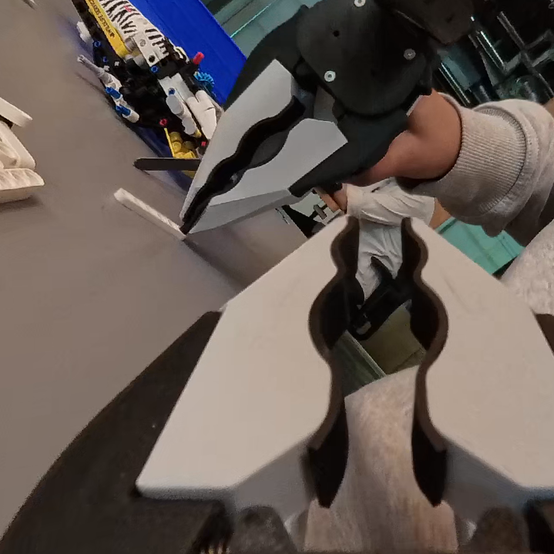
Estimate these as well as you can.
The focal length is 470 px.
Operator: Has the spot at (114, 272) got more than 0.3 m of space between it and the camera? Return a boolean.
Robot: false
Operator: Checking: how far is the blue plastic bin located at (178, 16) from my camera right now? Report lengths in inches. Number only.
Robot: 24.3
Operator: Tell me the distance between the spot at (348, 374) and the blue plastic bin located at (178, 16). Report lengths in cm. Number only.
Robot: 117.2
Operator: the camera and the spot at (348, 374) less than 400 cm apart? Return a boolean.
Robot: true
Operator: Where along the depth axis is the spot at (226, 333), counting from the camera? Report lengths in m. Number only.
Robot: 0.095
